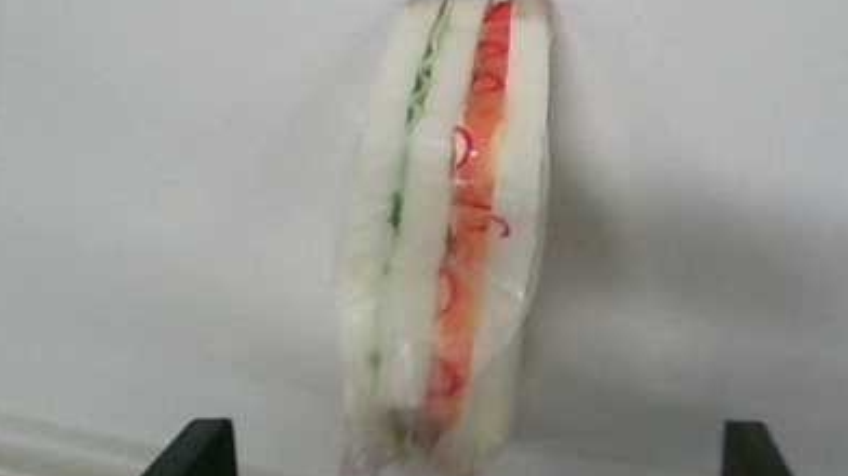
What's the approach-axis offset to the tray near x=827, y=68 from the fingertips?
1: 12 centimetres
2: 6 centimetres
1

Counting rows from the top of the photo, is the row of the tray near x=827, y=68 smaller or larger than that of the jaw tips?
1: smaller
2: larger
1

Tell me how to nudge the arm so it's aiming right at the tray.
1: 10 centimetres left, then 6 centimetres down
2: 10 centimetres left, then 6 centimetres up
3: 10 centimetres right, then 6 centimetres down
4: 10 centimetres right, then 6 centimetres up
4

